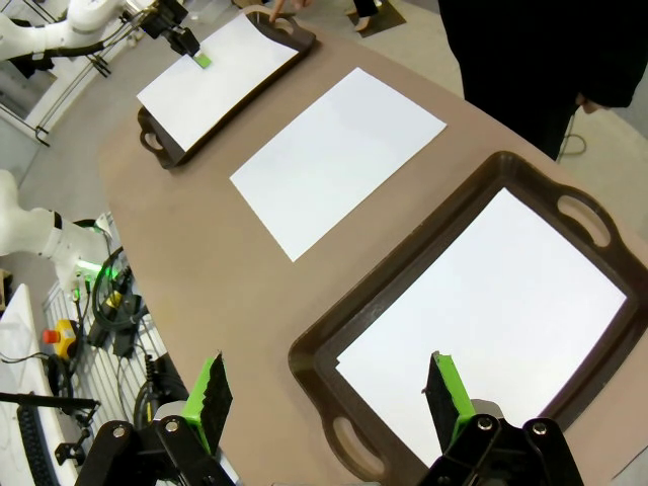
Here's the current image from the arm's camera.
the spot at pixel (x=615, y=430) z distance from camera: 11.1 in
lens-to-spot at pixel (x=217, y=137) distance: 25.6 in
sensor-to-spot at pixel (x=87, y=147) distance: 105.1 in
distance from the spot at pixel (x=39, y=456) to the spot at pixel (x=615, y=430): 45.4 in
